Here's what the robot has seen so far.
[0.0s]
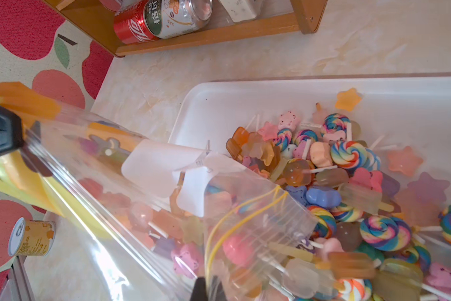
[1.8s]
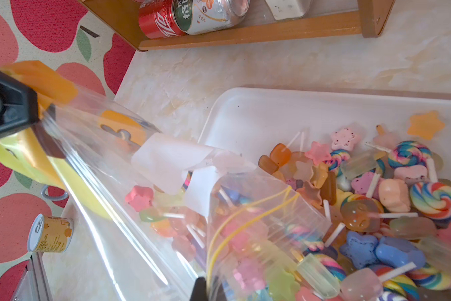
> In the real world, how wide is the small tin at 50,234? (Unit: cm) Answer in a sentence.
It measures about 9.4 centimeters.
